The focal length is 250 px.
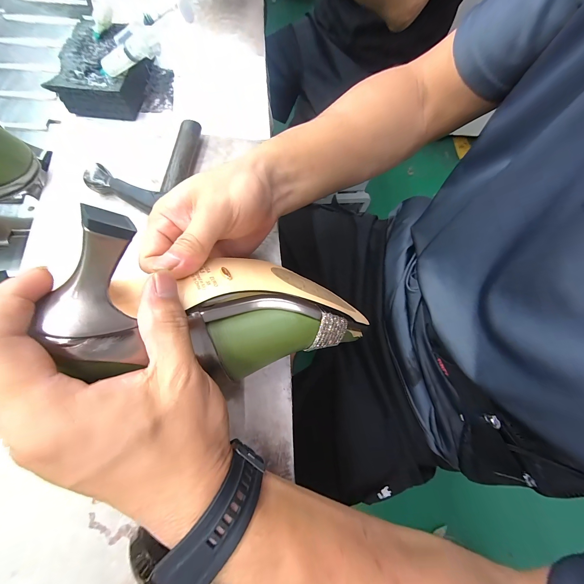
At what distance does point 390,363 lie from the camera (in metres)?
0.38

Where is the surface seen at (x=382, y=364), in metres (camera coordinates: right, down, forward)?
(0.141, 0.113, 0.386)

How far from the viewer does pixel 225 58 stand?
393 millimetres

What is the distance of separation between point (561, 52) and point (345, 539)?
356 mm

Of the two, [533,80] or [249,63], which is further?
[249,63]

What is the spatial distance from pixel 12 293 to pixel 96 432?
0.07m

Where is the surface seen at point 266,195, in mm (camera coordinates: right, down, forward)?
(-20, -78, 201)

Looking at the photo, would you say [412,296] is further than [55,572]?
Yes

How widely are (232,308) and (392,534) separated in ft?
0.62

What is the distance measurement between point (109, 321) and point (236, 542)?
0.418 ft

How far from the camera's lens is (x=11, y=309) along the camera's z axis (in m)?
0.11

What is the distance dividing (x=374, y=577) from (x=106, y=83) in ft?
1.64

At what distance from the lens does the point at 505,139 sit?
224 millimetres

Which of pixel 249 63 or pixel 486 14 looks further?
pixel 249 63

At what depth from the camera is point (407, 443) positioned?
338 millimetres

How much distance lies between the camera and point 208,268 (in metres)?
0.18

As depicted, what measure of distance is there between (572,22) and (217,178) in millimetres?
268

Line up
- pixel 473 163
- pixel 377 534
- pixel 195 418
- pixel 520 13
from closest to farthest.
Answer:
1. pixel 195 418
2. pixel 377 534
3. pixel 520 13
4. pixel 473 163

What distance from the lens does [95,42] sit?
1.010ft

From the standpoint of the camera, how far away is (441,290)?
0.27 meters

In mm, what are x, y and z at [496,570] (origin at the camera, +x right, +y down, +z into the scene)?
(143, 195, 173)

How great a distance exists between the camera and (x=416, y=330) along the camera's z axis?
0.31 meters

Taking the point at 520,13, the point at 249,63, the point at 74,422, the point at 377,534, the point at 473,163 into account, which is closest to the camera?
the point at 74,422
